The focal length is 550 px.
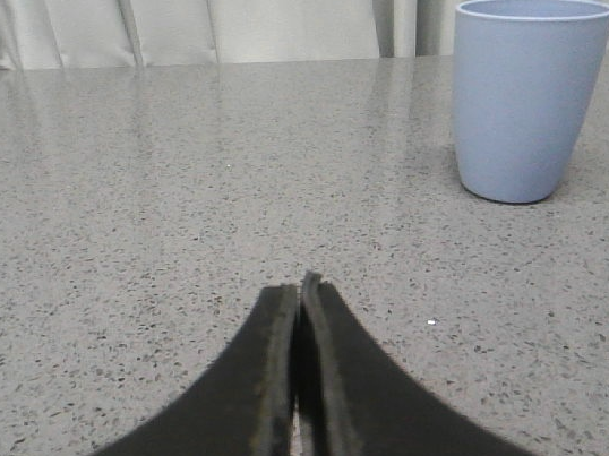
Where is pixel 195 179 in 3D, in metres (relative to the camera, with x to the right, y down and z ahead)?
(-0.072, -0.032, 0.363)

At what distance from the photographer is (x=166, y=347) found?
0.224m

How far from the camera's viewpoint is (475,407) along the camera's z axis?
194 mm

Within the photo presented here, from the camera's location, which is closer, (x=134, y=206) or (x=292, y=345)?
(x=292, y=345)

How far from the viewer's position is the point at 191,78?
23.42 inches

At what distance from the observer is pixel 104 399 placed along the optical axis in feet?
0.659

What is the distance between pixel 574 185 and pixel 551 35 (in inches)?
4.54

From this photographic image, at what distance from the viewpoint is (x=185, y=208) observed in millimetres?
328

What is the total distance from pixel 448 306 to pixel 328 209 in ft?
0.339

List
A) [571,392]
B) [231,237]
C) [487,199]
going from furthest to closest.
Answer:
[487,199] > [231,237] > [571,392]

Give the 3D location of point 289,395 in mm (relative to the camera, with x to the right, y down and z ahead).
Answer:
(-2, 27, 91)

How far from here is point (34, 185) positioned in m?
0.363

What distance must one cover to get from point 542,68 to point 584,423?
0.164 m

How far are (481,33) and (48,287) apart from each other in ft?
0.797

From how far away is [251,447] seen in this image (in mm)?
64

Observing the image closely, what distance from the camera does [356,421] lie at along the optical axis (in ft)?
0.228

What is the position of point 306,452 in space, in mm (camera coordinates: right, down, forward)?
(0, 40, 103)

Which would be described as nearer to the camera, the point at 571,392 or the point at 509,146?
the point at 571,392

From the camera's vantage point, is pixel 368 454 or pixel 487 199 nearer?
pixel 368 454

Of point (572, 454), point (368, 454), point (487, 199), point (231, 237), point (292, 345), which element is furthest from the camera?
point (487, 199)

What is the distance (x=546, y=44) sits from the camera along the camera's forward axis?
0.262 meters

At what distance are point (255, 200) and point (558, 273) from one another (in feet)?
0.553
